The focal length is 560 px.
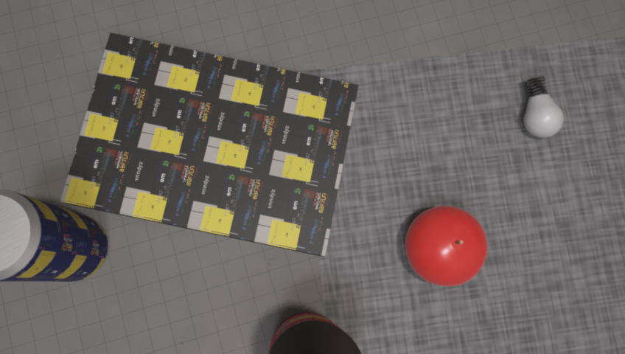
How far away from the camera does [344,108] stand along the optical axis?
0.47 metres

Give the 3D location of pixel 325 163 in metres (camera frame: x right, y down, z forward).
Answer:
(0.011, -0.011, 0.455)

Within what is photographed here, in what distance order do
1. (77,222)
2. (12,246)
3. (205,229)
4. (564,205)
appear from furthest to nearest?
(564,205) > (205,229) > (77,222) > (12,246)

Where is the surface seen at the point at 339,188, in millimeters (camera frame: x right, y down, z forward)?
(23, 10, 467)

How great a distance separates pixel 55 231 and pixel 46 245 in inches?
0.55

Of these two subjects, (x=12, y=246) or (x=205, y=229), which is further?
(x=205, y=229)

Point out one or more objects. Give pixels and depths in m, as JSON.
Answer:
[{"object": "bulb", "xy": [542, 110], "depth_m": 0.459}, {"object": "book", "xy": [213, 144], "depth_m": 0.453}, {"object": "can", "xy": [47, 241], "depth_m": 0.331}]

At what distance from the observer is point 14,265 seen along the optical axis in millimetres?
313

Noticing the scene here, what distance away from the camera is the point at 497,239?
466 millimetres

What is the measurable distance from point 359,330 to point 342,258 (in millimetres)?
59

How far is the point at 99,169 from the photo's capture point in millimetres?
444

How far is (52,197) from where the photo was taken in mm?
453

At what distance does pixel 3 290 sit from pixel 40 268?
0.424 ft

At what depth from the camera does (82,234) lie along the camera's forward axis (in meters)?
0.39

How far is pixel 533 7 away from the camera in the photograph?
508 millimetres

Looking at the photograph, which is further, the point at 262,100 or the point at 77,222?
the point at 262,100

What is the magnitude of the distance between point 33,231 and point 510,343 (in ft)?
1.19

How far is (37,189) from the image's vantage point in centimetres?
45.4
